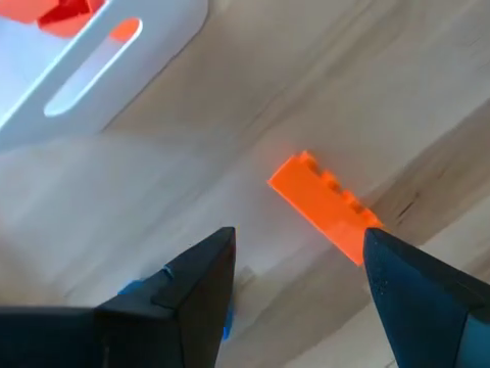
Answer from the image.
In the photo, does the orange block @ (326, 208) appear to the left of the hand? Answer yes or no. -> no
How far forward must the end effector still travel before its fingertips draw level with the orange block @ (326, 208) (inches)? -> 2.3 inches
